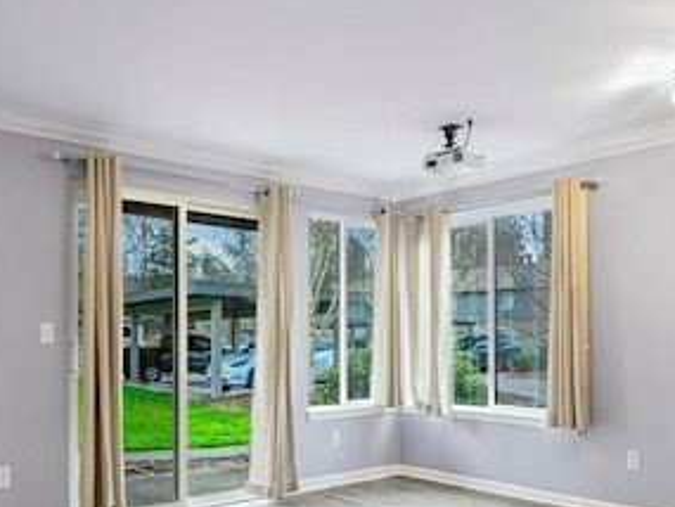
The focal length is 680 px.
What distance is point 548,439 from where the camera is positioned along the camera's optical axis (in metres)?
5.16

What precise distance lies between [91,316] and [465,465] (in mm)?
3340

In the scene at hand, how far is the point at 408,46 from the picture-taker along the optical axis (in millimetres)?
3471

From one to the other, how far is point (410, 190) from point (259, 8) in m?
3.57

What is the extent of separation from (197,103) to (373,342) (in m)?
2.90

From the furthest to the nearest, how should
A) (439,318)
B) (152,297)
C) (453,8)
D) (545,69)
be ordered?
(439,318) → (152,297) → (545,69) → (453,8)

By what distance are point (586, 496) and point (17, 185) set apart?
4472mm

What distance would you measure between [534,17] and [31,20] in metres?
2.22

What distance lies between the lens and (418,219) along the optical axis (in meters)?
6.23

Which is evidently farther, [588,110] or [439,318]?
[439,318]

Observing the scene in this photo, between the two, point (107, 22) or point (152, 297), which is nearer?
point (107, 22)

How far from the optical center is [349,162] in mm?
5640

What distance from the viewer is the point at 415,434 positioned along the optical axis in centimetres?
618

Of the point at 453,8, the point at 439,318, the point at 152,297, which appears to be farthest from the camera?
the point at 439,318

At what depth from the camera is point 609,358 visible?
4899mm

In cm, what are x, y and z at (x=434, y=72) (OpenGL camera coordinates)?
(51, 94, -381)

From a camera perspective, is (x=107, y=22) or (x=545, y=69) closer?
(x=107, y=22)

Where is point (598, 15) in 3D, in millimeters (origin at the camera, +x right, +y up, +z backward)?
(1133, 1017, -3214)

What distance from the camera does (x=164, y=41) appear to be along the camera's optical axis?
3.35 metres

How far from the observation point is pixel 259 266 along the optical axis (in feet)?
17.8

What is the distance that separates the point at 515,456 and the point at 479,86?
2948 mm

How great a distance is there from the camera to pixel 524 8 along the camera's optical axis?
3.13 meters

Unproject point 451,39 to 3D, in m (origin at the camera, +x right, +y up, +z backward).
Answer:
(0.53, 0.99, -3.41)
